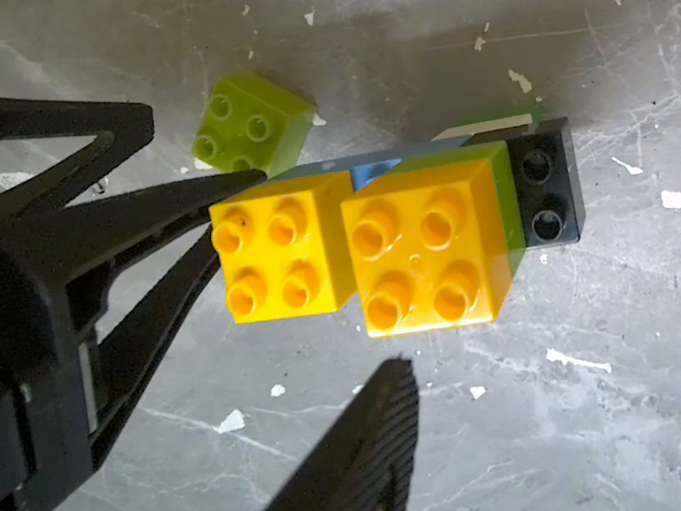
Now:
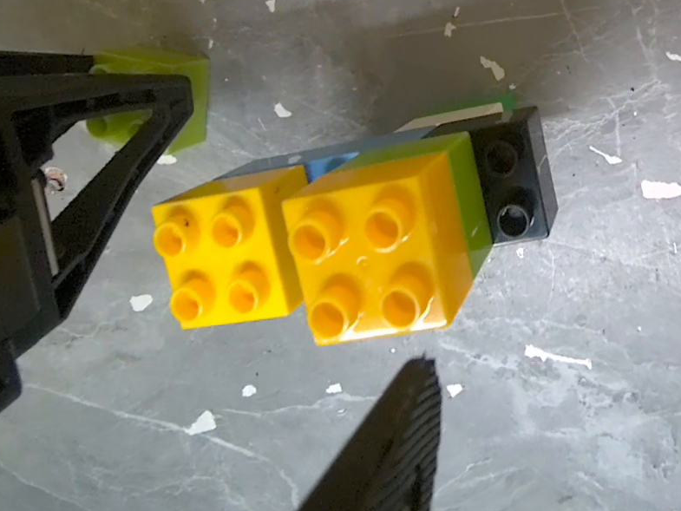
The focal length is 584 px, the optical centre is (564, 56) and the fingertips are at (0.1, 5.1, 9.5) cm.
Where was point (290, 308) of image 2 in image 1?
[338, 304]
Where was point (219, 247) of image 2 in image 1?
[274, 245]
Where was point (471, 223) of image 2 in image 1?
[509, 226]
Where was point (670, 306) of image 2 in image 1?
out of view
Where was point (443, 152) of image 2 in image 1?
[486, 158]
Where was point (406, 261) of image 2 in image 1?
[455, 259]
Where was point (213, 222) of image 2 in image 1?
[269, 222]
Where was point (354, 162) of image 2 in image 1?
[399, 168]
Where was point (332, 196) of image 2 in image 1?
[388, 197]
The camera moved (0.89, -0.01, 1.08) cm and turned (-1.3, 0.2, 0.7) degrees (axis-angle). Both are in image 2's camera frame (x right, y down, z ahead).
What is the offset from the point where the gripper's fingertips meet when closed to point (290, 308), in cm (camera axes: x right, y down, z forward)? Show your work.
In image 1: (338, 304)
Lens distortion: small
Without the rotation = (338, 304) rotated by (1.3, -0.2, -0.7) degrees = (341, 292)
Disparity in x = 341 - 290 = 51 px
Pixels from centre = 341 - 564 = -223 px
Depth = (focal length * move right - pixels from centre * move ahead) / disparity = (584 * 0.89 - (-223) * 1.08) / 51 = (519.76 - (-240.84)) / 51 = 760.6 / 51 = 14.9 cm
Right of the camera ~ -7.0 cm
Down from the camera ~ 6.0 cm
Offset = (right, down, depth) - fingertips = (-7.0, 6.0, 14.9) - (0.1, 5.1, 9.5) = (-7.1, 0.9, 5.4) cm
Is that point where the fingertips would close? no
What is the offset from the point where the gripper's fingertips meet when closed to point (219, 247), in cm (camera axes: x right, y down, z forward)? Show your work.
In image 1: (274, 245)
Lens distortion: small
Without the rotation = (274, 245) rotated by (1.3, -0.2, -0.7) degrees = (276, 234)
Disparity in x = 276 - 219 = 57 px
Pixels from centre = 276 - 564 = -288 px
Depth = (focal length * move right - pixels from centre * move ahead) / disparity = (584 * 0.89 - (-288) * 1.08) / 57 = (519.76 - (-311.04)) / 57 = 830.8 / 57 = 14.6 cm
Right of the camera ~ -8.7 cm
Down from the camera ~ 4.5 cm
Offset = (right, down, depth) - fingertips = (-8.7, 4.5, 14.6) - (0.1, 5.1, 9.5) = (-8.8, -0.6, 5.1) cm
Is that point where the fingertips would close? no
